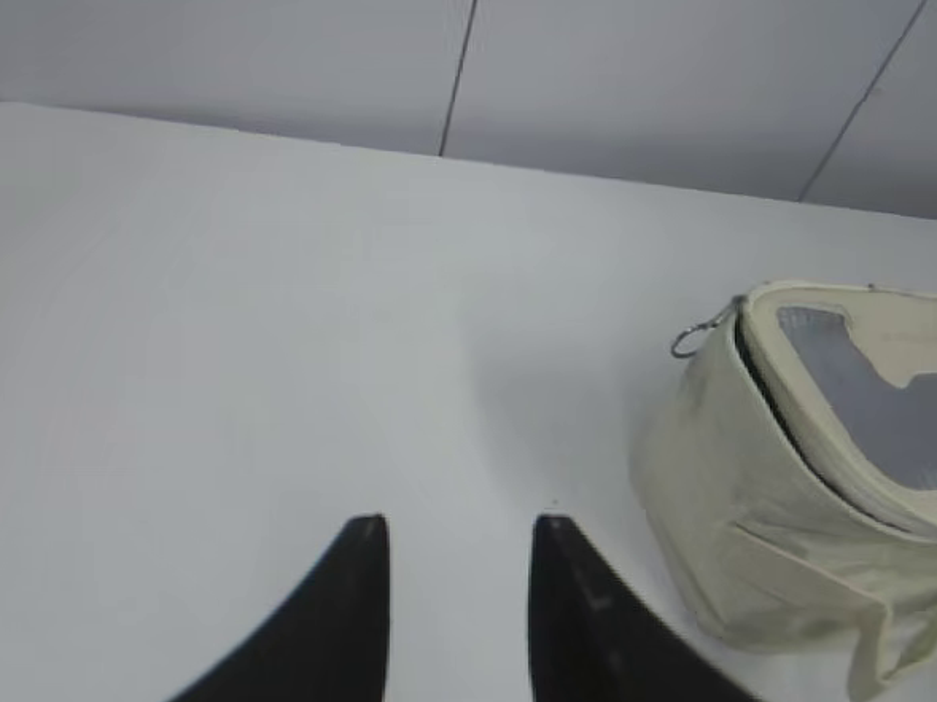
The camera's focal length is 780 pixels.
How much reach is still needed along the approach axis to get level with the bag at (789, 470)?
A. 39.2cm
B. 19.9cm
B.
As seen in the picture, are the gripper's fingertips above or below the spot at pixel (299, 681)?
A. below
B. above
B.
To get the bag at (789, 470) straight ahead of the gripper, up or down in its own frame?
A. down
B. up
A.
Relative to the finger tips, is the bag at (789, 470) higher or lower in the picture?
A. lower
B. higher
B.
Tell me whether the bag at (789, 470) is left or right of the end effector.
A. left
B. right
B.
